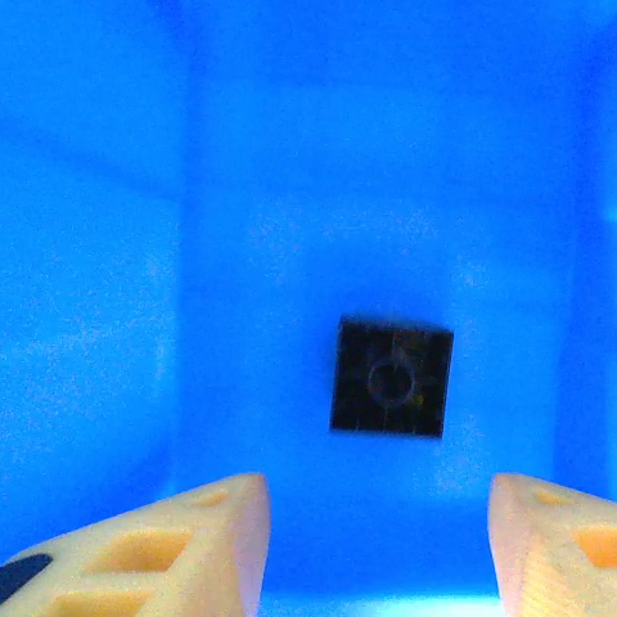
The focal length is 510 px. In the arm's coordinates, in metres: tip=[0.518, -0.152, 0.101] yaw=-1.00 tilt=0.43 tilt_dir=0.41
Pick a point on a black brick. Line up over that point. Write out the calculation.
Black brick: pixel (391, 377)
Spot straight below the gripper: (365, 431)
Gap right in the image ~ 0.008 m
Gap up in the image ~ 0.015 m
Image right, in the arm's axes = (cos(yaw), sin(yaw)) = (cos(-1.00), sin(-1.00)) = (0.540, -0.841)
Image up, in the arm's axes = (-sin(yaw), cos(yaw)) = (0.841, 0.540)
Move = gap right * image right + gap up * image up = 0.008 * (0.540, -0.841) + 0.015 * (0.841, 0.540) = (0.017, 0.001) m
Target = tip + move = (0.518, -0.152) + (0.017, 0.001) = (0.535, -0.151) m
Distance to move = sqrt(0.017**2 + 0.001**2) = 0.017 m
Lined up already (within 0.02 m)? 0.017 < 0.02, so yes
